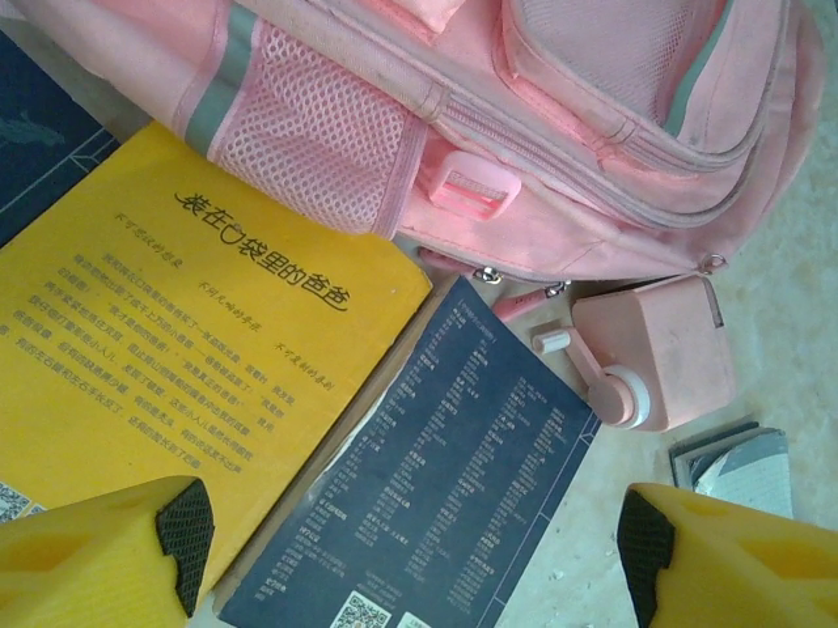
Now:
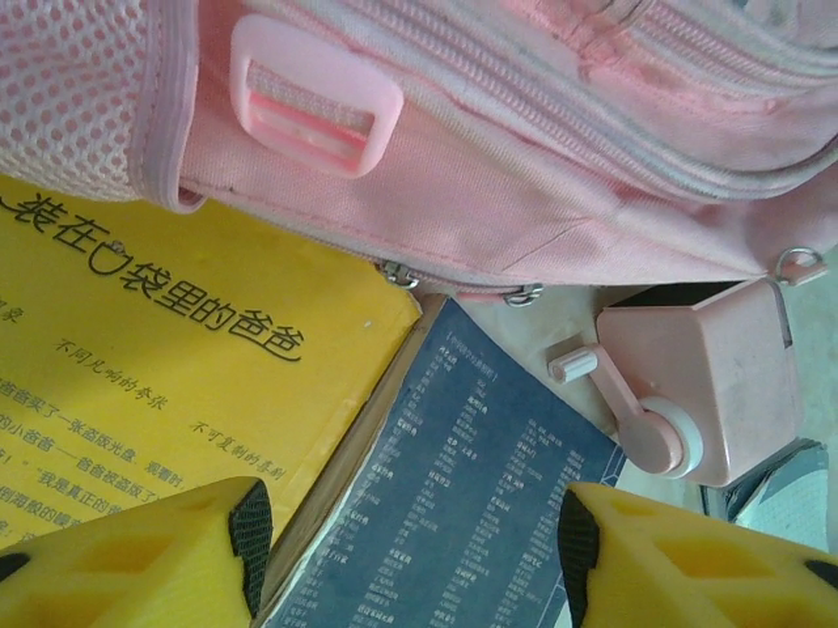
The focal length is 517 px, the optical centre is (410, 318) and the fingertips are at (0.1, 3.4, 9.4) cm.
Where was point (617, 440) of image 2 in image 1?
[590, 403]
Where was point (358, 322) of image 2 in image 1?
[387, 289]
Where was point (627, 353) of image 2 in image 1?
[592, 332]
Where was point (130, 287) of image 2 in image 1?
[243, 252]
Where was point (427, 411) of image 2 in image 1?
[442, 354]
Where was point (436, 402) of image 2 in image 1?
[449, 349]
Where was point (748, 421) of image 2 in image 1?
[684, 380]
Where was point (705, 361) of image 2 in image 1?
[645, 330]
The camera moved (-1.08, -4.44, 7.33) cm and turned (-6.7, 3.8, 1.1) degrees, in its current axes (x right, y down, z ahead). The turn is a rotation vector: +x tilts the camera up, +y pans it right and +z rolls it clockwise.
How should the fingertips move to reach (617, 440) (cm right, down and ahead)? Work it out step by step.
In image 1: (590, 403)
Lens distortion: small
Corrected for the turn = (590, 403) rotated by (6.7, -3.8, -1.1) degrees = (551, 338)
Disparity in y = 338 - 440 = -102 px
Pixels from centre = 338 - 318 = 20 px
Depth = (focal length × move down - pixels from centre × move ahead) / disparity = (517 × (-4.44) - 20 × 7.33) / (-102) = (-2295.48 - 146.6) / (-102) = -2442.08 / (-102) = 23.9 cm
Right of the camera = (x - centre x) × depth / focal length = (617 - 410) × 23.9 / 517 = 9.6 cm
Down from the camera = (y - centre y) × depth / focal length = (440 - 318) × 23.9 / 517 = 5.6 cm
From the fingertips = (right, down, depth) - fingertips = (9.6, 5.6, 23.9) - (0.1, 3.4, 9.4) = (9.5, 2.2, 14.5) cm
Between the fingers? no
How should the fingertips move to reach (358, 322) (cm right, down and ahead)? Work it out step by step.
In image 1: (387, 289)
Lens distortion: small
Corrected for the turn = (387, 289) rotated by (6.7, -3.8, -1.1) degrees = (351, 228)
Disparity in y = 228 - 322 = -94 px
Pixels from centre = 228 - 318 = -90 px
Depth = (focal length × move down - pixels from centre × move ahead) / disparity = (517 × (-4.44) - (-90) × 7.33) / (-94) = (-2295.48 - (-659.7)) / (-94) = -1635.78 / (-94) = 17.4 cm
Right of the camera = (x - centre x) × depth / focal length = (358 - 410) × 17.4 / 517 = -1.8 cm
Down from the camera = (y - centre y) × depth / focal length = (322 - 318) × 17.4 / 517 = 0.1 cm
From the fingertips = (right, down, depth) - fingertips = (-1.8, 0.1, 17.4) - (0.1, 3.4, 9.4) = (-1.9, -3.3, 8.0) cm
Between the fingers? no
